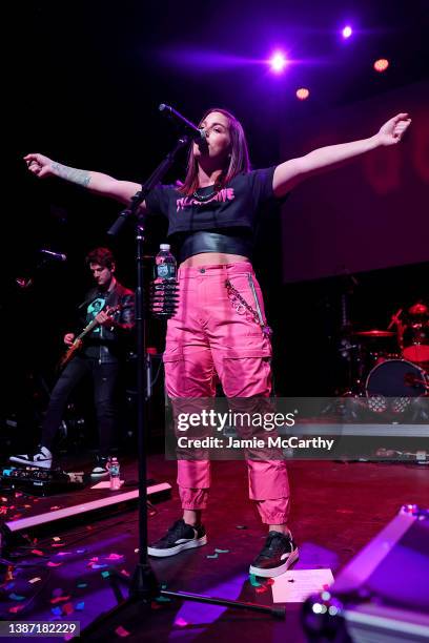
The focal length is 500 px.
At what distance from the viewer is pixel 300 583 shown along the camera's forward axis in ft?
6.59

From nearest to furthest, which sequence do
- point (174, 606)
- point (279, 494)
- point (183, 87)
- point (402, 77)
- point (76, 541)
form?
point (174, 606)
point (279, 494)
point (76, 541)
point (183, 87)
point (402, 77)

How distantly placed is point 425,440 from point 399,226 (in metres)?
3.59

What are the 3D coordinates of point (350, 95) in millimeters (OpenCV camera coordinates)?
(2168, -3608, 7902)

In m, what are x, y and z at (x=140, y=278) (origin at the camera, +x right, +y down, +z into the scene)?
(-0.28, -0.16, 1.87)

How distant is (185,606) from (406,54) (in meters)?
7.60

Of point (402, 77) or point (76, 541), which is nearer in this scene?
point (76, 541)

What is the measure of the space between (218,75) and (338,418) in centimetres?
469

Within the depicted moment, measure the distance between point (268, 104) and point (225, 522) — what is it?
6.79 m

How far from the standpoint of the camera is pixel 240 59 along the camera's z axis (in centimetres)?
637

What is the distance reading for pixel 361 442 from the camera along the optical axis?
205 inches

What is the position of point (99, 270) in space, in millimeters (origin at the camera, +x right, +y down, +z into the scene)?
(-1117, -495, 4816)

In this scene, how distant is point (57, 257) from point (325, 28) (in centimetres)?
492

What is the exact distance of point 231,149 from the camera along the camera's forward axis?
2480 millimetres

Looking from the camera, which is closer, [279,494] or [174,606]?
[174,606]

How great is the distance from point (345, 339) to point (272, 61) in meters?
3.90

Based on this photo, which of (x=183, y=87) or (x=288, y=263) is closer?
(x=183, y=87)

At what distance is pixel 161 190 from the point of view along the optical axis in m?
2.57

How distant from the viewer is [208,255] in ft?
7.75

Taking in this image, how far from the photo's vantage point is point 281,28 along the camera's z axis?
20.2 feet

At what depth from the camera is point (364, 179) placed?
7.67 m

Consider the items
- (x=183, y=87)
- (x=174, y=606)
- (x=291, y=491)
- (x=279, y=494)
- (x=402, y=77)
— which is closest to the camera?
(x=174, y=606)

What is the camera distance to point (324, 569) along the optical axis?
212 cm
